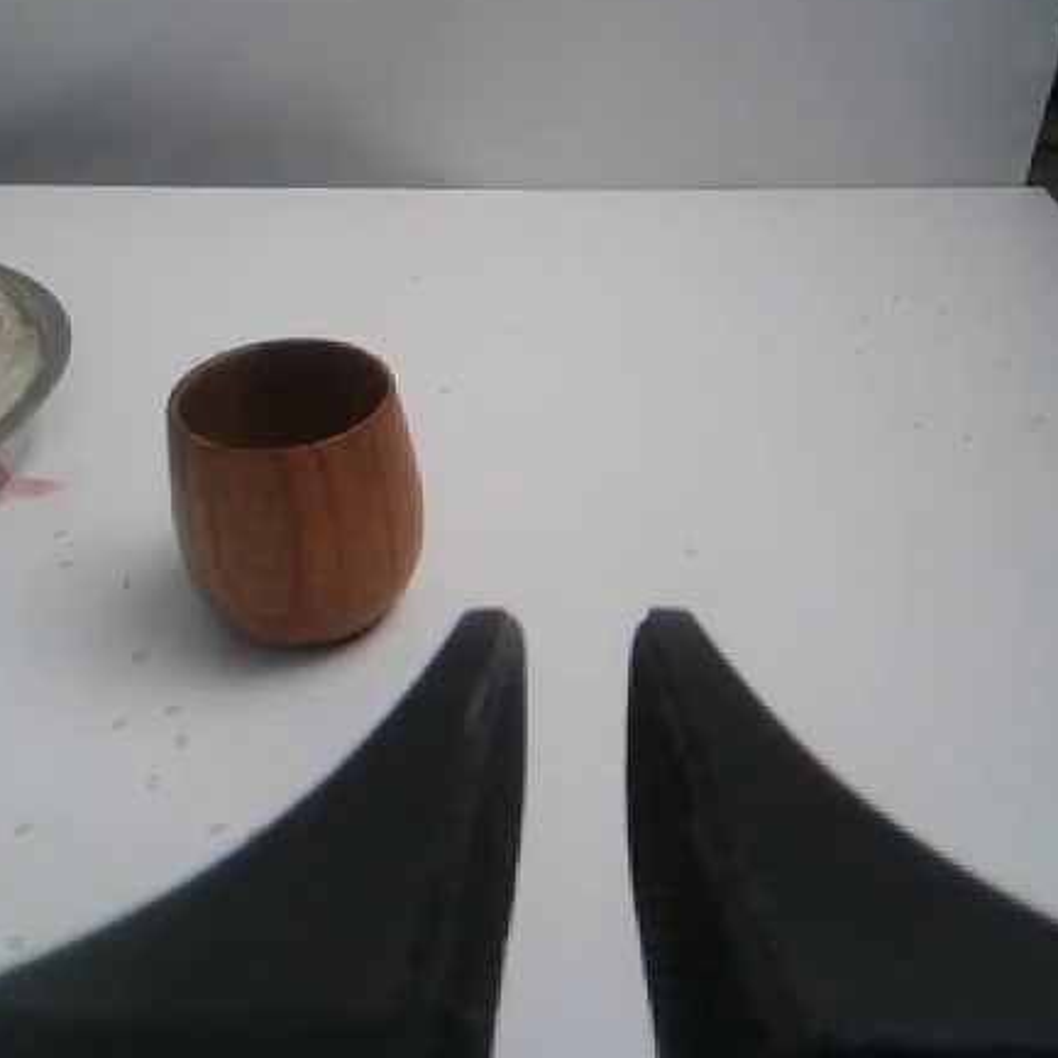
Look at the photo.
Q1. Seen through the back of a slide of this image, which side holds the wooden cup, right or left?
Options: left | right
A1. right

Q2. To tow the wooden cup toward the nearer side edge of the picture, do you pull it right?
Options: yes | no
A2. no

